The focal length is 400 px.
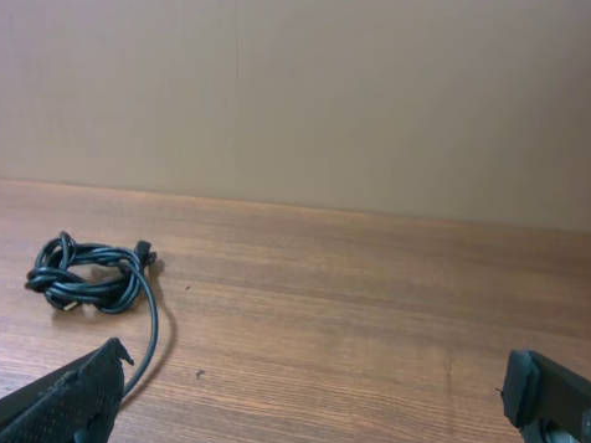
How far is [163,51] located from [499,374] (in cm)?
58.5

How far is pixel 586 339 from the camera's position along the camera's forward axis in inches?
14.45

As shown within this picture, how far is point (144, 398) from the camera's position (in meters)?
0.312

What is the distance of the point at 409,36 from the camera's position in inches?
20.31

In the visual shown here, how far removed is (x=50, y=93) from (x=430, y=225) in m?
0.628

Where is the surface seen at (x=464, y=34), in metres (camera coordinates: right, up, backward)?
(0.218, 0.241, -0.501)

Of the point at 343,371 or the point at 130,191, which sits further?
the point at 130,191

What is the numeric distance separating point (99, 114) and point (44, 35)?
5.16 inches

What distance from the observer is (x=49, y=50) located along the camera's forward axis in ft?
2.052

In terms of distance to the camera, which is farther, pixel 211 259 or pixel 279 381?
pixel 211 259

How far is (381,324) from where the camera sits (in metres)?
0.389

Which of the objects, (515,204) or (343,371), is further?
(515,204)

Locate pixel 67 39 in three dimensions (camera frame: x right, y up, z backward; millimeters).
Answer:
(-336, 271, -613)

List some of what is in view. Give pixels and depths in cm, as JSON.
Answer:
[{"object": "plain beige wall", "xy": [424, 98], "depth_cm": 54.5}]

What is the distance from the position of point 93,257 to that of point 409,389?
1.142 ft

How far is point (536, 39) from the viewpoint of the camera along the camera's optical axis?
0.486 m

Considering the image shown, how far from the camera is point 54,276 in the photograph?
392 millimetres

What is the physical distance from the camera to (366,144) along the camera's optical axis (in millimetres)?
588
